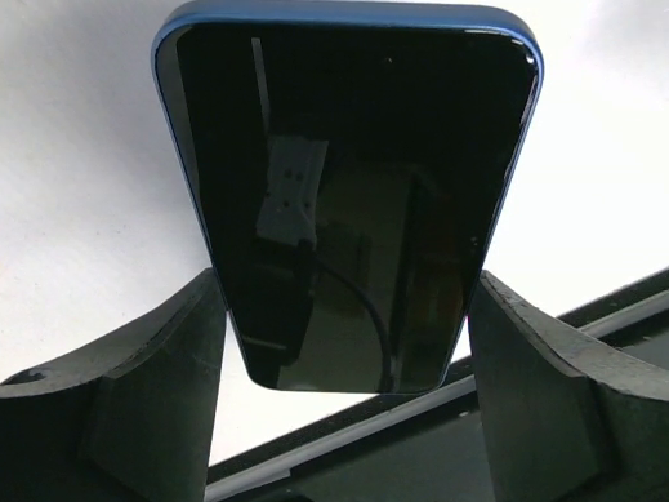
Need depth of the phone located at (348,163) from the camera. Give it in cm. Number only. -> 10.3
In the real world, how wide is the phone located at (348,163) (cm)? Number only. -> 6.8
